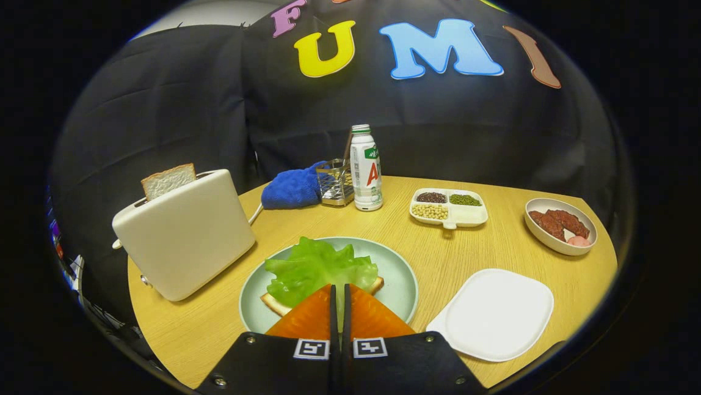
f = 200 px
From the camera, how far is the leafy greens at column 315, row 270? Measure in inches.
Roughly 6.4 inches

In terms of distance from the camera, by what margin does the spot at pixel column 381, row 161 exceed the cream toaster at column 187, row 236? Measure in inches.
Roughly 18.1 inches

Is it the case that the white bottle at column 366, row 169 lies farther from the camera than the blue cloth at column 290, row 188?
No

Distance of the spot at pixel column 258, row 291 from the lens? Measure in inches.
Roughly 7.7 inches

Identify the one closer to the camera: the pale green plate at column 400, row 285 or the round wooden table at column 483, row 249.
The pale green plate

In this picture, how far from the camera is the spot at pixel column 444, row 234? Measure in inches.
Roughly 12.1 inches

Find the depth of the spot at pixel column 284, row 156. Measure in inches.
Roughly 36.6 inches

Quick one: depth of the spot at pixel column 334, row 221? Measure in inches.
Roughly 16.1 inches

